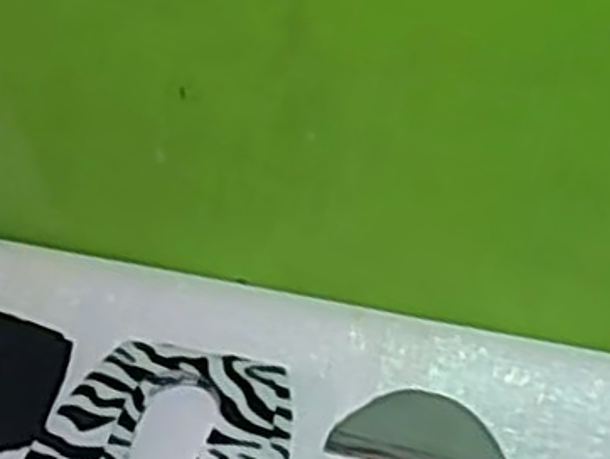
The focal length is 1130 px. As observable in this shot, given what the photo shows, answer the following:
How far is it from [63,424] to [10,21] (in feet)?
0.89

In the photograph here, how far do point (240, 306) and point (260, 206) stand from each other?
8.2cm

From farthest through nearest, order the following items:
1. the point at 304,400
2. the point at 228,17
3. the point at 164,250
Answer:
the point at 164,250 > the point at 304,400 > the point at 228,17

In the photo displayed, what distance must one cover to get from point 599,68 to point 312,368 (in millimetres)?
284

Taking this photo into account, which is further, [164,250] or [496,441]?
[164,250]

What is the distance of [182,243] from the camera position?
85.3 centimetres

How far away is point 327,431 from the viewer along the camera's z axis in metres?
0.76

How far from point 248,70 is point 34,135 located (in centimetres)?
18.0

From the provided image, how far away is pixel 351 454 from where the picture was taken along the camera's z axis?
2.460 feet

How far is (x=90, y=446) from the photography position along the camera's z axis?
742 millimetres

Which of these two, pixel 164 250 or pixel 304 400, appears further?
pixel 164 250

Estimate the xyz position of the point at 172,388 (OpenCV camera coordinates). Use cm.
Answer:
(-9.1, 11.0, 77.6)

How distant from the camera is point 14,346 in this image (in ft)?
2.64

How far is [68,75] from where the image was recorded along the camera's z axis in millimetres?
761

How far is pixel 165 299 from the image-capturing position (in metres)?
0.84

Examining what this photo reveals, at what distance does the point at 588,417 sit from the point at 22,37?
1.508 ft

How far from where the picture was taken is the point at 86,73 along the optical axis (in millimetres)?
758

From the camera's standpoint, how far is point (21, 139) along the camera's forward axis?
81.4 centimetres

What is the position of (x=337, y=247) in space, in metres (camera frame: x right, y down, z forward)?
(0.023, 0.013, 0.820)

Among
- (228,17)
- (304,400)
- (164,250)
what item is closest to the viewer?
(228,17)

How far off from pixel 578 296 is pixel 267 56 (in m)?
0.28

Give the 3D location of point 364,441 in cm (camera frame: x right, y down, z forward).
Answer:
(3.9, 14.0, 75.0)

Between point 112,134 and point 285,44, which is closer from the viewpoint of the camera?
point 285,44
